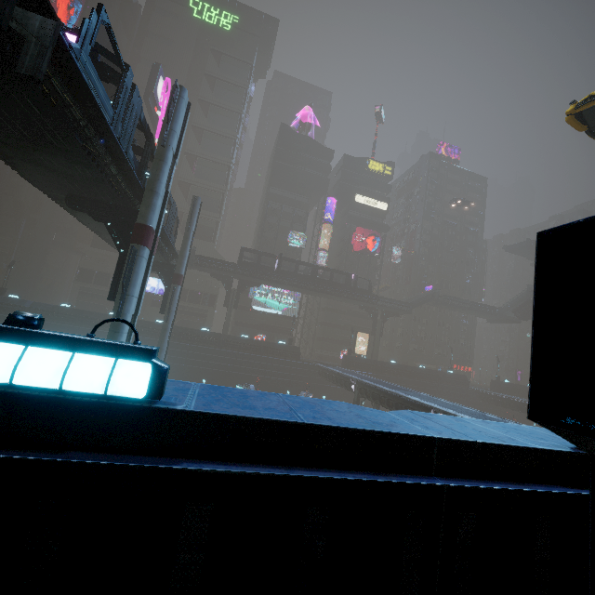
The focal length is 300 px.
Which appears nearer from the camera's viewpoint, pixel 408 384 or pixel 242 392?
pixel 242 392

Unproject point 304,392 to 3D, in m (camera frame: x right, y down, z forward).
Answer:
(0.75, 10.25, 32.00)

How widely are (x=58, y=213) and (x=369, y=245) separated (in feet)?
192

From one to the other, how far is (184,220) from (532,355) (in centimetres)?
6233

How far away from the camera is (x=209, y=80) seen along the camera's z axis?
61.8 meters

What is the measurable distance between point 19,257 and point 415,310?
239 ft

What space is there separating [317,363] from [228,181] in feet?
140

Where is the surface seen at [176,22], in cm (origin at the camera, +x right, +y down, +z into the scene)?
(-2472, -5598, 6062)

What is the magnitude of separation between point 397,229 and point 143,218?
69.1 metres

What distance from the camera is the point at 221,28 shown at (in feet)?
207

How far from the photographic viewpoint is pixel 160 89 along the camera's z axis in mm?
46969

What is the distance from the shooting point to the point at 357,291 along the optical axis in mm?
49281

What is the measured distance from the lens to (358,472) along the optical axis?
2586mm

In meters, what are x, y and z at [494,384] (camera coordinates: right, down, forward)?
(36.83, 16.28, 55.72)

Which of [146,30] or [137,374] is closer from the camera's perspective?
[137,374]

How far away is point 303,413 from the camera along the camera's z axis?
9.41 feet

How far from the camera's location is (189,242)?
2909 cm

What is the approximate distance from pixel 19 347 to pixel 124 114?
1418cm

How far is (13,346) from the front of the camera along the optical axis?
2.07 meters

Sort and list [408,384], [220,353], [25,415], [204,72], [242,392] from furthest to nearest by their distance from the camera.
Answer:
[204,72], [408,384], [220,353], [242,392], [25,415]

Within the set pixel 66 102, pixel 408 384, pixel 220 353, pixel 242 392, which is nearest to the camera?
pixel 242 392

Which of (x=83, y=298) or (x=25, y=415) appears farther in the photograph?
(x=83, y=298)

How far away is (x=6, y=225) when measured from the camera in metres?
48.8
